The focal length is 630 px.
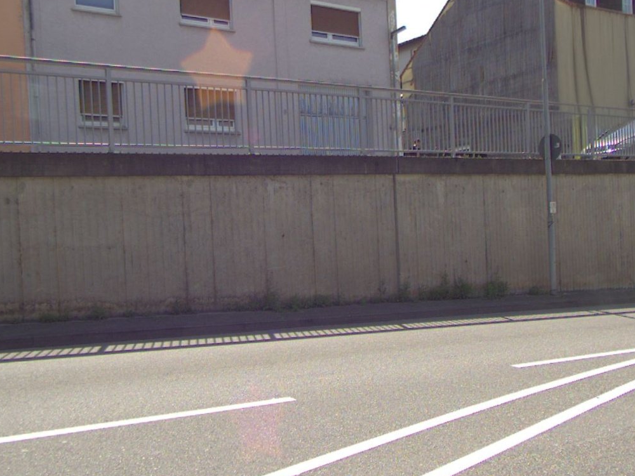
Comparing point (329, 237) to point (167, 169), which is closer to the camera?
point (167, 169)

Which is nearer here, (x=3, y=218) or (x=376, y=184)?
(x=3, y=218)

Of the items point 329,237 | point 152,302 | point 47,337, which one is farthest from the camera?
point 329,237

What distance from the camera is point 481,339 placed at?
8.54 m

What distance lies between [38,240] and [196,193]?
8.40ft

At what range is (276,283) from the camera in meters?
10.9

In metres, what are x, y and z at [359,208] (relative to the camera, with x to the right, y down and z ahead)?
(0.76, -0.54, 11.96)

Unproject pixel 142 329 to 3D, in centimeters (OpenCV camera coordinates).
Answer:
(-240, 120, 837)

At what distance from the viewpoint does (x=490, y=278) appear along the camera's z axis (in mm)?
14018

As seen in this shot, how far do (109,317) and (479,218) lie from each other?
8.38m

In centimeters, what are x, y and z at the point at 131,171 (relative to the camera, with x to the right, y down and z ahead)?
(-286, -97, 936)

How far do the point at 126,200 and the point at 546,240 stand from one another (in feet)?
31.7

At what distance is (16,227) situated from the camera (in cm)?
842

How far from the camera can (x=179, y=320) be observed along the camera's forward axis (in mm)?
8827

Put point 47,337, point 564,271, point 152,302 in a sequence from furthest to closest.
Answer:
point 564,271
point 152,302
point 47,337

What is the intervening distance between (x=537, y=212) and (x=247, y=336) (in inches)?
359

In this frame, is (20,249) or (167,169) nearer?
(20,249)

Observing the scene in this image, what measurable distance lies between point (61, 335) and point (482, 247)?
930cm

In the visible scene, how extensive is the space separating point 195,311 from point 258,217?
2.02 m

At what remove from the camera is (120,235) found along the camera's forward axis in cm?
929

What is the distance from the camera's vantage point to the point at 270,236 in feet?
35.5

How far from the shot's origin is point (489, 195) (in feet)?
46.1

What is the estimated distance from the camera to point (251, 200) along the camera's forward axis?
10610 millimetres
